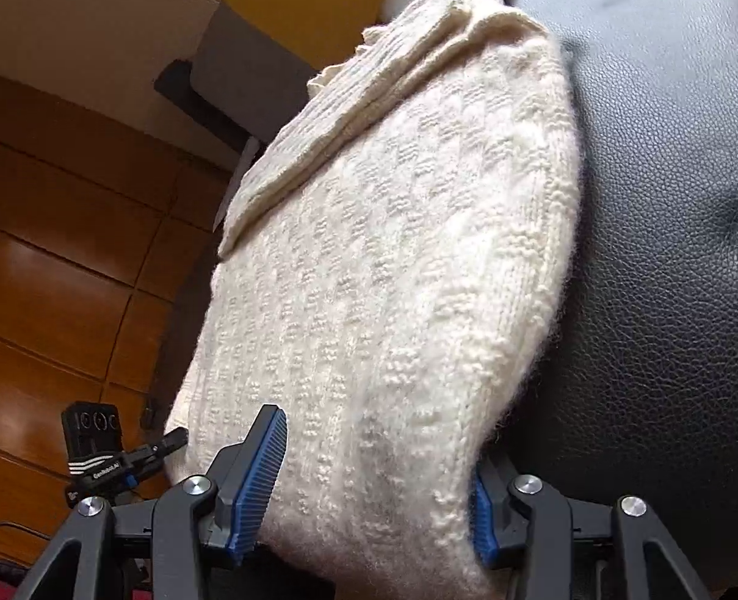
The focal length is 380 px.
Prompt: From the camera, how far is the spot at pixel (586, 148)?
A. 8.2 centimetres
B. 13.3 centimetres
C. 5.0 centimetres
Response: B

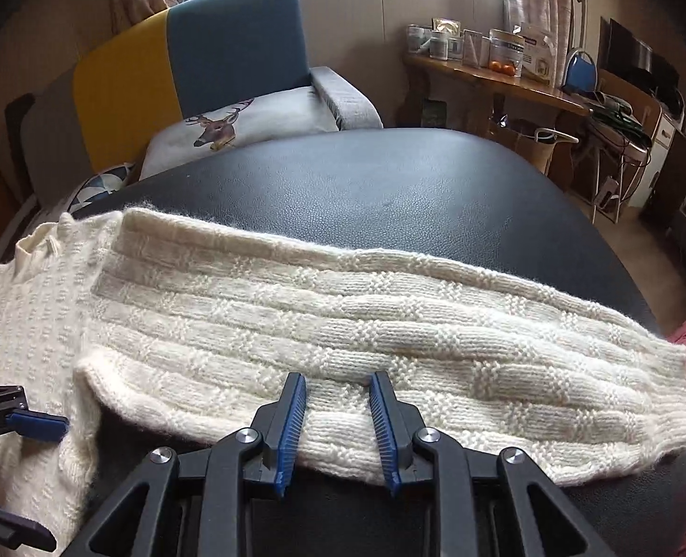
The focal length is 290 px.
Prompt: From the camera, how far is the spot at pixel (264, 185)?
A. 34.6 centimetres
B. 23.9 centimetres
C. 11.4 centimetres
D. 16.5 centimetres
Response: B

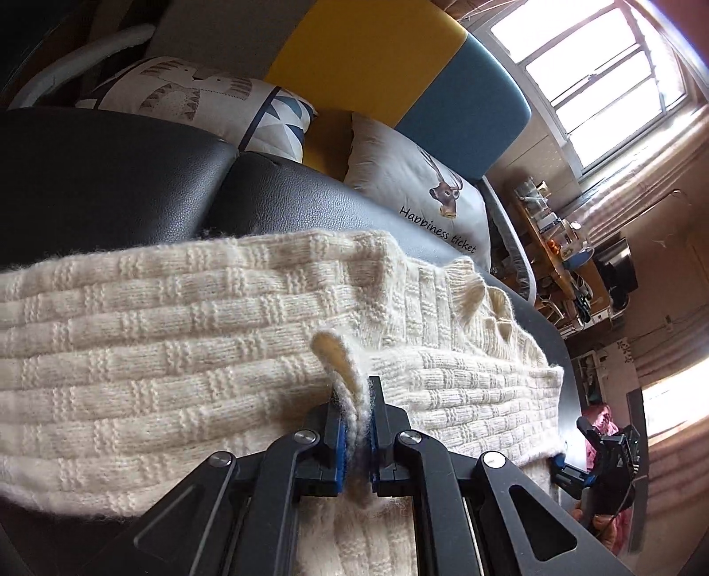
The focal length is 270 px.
Prompt: From the camera, how far is the spot at pixel (296, 469)?
A. 6.6 centimetres
B. 14.0 centimetres
Response: A

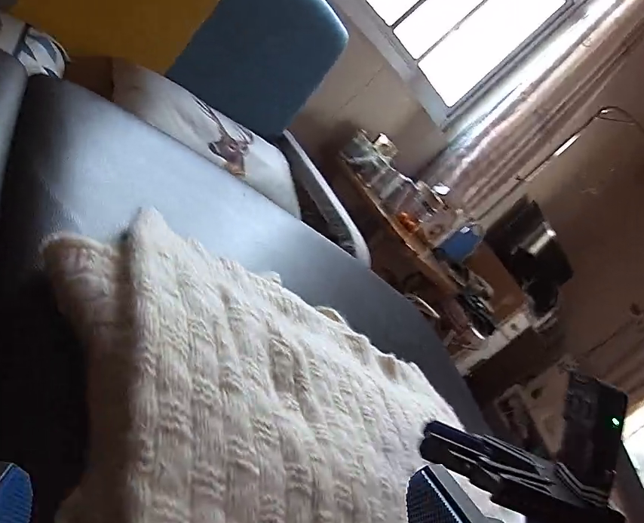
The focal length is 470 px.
Prompt: From the camera, how far is the spot at pixel (550, 201)?
A. 728.7 centimetres
B. 256.9 centimetres
C. 432.6 centimetres
Response: B

